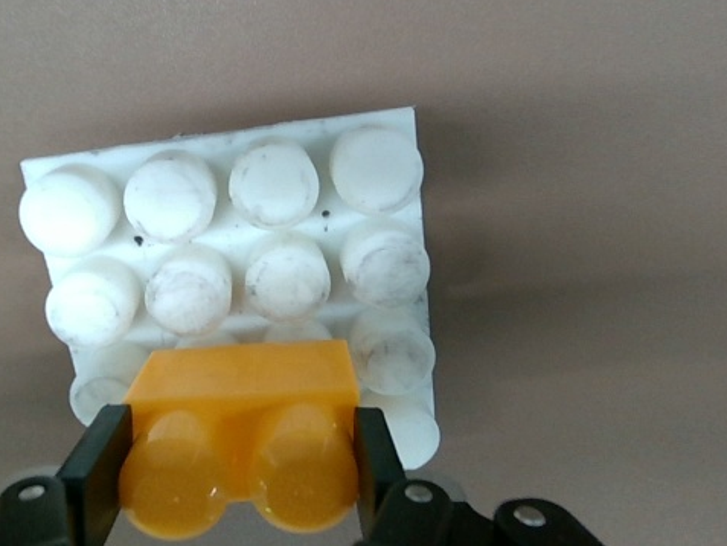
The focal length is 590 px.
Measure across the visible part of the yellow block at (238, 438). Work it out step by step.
True size ≈ 4.4 cm
Edge pixels: (233, 347), (242, 499)
Size in the image = √((242 − 233)² + (499 − 347)²) = 152 px
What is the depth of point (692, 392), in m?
0.233
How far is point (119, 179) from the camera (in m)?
0.189
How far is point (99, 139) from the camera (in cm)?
19.6
